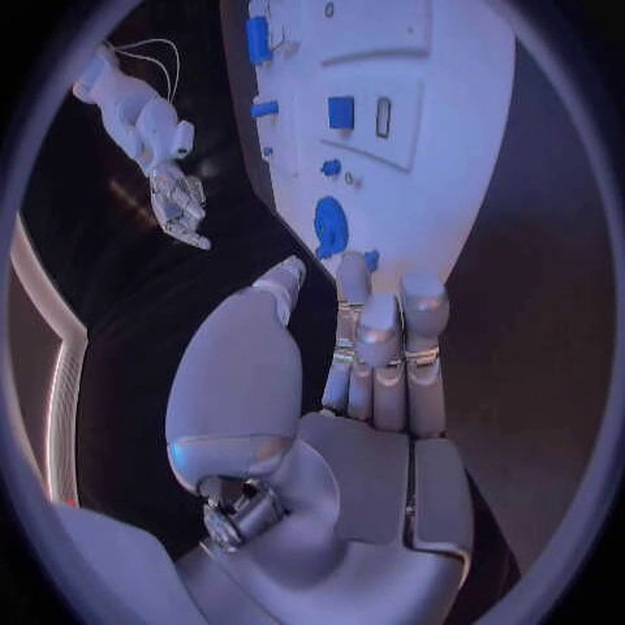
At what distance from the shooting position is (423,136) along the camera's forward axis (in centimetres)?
9.1

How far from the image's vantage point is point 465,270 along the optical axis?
0.110m

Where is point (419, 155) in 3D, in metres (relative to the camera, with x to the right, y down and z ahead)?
(0.077, -0.095, 0.100)

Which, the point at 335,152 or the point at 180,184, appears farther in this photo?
the point at 180,184

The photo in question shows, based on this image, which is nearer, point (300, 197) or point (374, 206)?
point (374, 206)

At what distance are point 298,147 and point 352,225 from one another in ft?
0.402

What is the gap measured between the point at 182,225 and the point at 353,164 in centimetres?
33.4

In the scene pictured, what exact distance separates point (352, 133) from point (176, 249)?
1.441 metres

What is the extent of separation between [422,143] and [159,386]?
1.026 metres

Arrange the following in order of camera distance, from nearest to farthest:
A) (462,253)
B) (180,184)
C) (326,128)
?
(462,253), (326,128), (180,184)

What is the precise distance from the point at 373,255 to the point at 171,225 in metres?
0.374

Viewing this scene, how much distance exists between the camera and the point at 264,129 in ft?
0.815

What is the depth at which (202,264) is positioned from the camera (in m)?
0.993

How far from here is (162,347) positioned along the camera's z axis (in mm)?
707

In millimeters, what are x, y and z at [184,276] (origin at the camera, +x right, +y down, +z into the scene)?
(-852, -190, 957)

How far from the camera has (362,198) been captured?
0.168 m

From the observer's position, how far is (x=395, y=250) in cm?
16.4

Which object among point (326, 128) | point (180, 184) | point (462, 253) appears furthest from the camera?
point (180, 184)

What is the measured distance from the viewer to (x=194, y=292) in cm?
89.0

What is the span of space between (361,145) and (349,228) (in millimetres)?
83

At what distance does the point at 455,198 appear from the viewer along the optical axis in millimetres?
94

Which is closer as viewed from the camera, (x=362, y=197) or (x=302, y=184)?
(x=362, y=197)

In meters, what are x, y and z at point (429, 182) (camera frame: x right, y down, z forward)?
(0.085, -0.079, 0.105)
